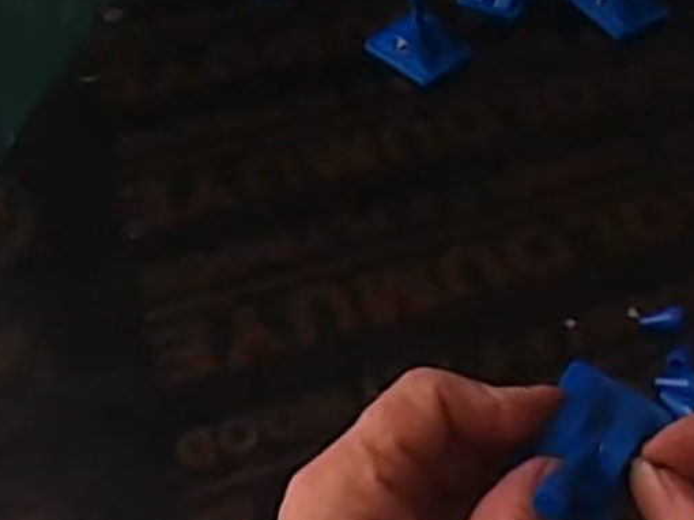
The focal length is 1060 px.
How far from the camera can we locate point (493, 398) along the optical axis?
0.297m

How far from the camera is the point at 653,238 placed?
1.469 ft

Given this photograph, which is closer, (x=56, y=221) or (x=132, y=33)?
(x=56, y=221)

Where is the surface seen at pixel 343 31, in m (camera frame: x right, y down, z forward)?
(-0.002, -0.118, 0.547)

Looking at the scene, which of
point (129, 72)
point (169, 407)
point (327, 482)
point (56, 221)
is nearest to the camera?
point (327, 482)

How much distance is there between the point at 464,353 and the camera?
418 millimetres

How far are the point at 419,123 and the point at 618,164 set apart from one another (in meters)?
0.095

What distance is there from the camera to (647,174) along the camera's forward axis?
0.472 m

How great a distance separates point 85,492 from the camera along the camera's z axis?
0.388 m

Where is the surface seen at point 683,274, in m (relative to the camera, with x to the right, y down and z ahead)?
(0.140, 0.006, 0.433)

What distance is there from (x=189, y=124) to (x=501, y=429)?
267 millimetres

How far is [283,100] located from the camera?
517 millimetres

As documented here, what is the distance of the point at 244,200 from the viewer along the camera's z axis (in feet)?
1.565

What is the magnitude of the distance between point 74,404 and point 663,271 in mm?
240

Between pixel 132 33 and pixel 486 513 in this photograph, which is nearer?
pixel 486 513

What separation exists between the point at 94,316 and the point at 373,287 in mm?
113

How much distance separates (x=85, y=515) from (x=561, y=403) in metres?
0.178

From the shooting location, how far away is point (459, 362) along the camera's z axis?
0.416m

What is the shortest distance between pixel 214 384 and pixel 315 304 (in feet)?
0.175

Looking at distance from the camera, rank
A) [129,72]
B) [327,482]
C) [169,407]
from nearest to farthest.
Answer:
[327,482] < [169,407] < [129,72]

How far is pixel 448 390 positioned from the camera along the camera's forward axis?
293mm

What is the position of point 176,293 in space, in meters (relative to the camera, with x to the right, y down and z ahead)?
(-0.070, 0.013, 0.443)
